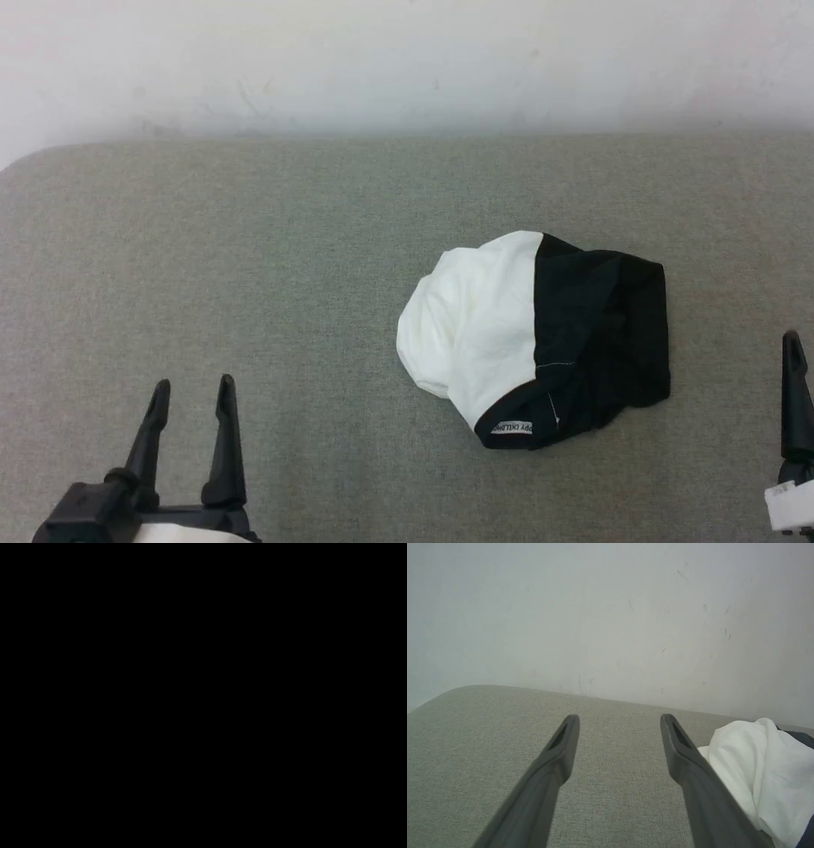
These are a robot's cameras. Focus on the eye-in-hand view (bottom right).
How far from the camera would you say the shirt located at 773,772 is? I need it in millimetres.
222 millimetres
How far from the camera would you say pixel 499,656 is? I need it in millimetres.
638 millimetres
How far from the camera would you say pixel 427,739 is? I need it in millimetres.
333 millimetres
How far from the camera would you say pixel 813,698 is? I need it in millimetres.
639 millimetres
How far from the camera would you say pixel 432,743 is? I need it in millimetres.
324 millimetres
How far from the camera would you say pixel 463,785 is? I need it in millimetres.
265 millimetres
